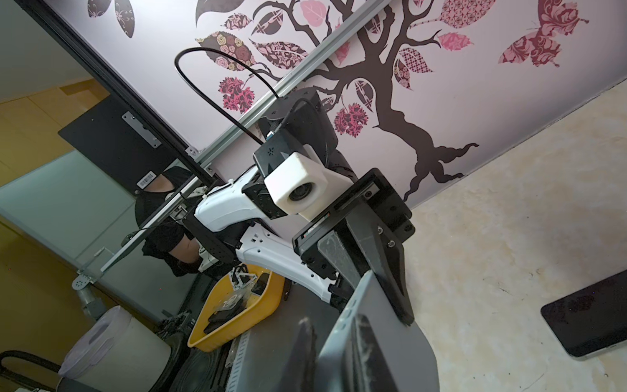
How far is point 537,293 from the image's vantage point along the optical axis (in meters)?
0.418

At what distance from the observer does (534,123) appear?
66.4 centimetres

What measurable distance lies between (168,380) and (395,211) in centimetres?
141.3

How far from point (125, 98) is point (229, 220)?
0.438 m

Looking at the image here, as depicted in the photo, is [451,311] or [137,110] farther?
[137,110]

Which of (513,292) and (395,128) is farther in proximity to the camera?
(395,128)

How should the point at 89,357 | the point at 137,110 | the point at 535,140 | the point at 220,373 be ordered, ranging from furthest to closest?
the point at 89,357, the point at 220,373, the point at 137,110, the point at 535,140

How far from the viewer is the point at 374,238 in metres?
0.211

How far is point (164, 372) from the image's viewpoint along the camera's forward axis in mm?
1303

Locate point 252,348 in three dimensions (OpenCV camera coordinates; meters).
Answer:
(-0.157, 0.377, 0.801)

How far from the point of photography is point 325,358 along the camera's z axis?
94 millimetres

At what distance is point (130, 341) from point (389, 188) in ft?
4.590

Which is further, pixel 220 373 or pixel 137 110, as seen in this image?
pixel 220 373

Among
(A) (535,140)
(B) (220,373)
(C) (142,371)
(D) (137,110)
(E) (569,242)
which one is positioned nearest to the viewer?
(E) (569,242)

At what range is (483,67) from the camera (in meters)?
0.612

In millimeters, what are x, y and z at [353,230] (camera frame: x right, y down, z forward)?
(32, 25, 220)

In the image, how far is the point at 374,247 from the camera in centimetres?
20.8

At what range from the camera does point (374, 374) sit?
7.1 cm

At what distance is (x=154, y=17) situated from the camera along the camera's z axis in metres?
0.610

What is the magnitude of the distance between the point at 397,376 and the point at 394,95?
2.049 feet

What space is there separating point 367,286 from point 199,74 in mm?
658

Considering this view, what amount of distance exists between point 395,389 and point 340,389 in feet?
0.067

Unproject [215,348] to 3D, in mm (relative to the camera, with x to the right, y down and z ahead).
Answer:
(-286, 421, 902)
